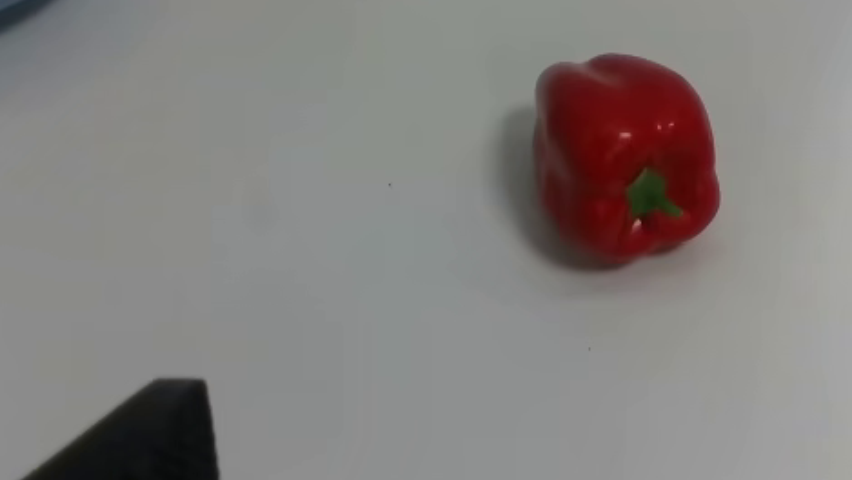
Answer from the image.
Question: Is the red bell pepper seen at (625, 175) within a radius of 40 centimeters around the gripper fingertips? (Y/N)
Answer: Y.

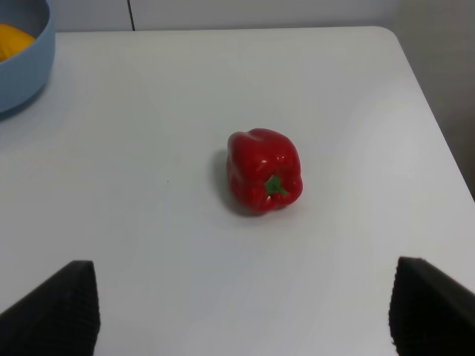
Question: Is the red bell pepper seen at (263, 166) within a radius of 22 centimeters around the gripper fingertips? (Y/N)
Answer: N.

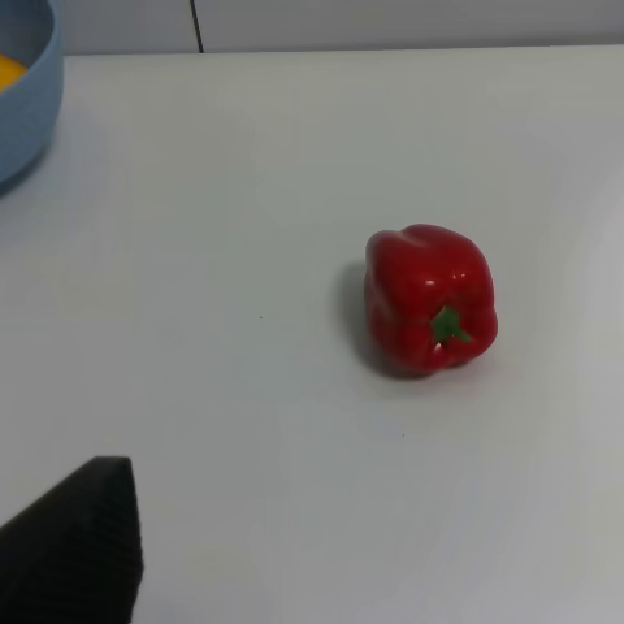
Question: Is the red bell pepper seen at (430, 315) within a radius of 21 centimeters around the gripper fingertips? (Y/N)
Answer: N.

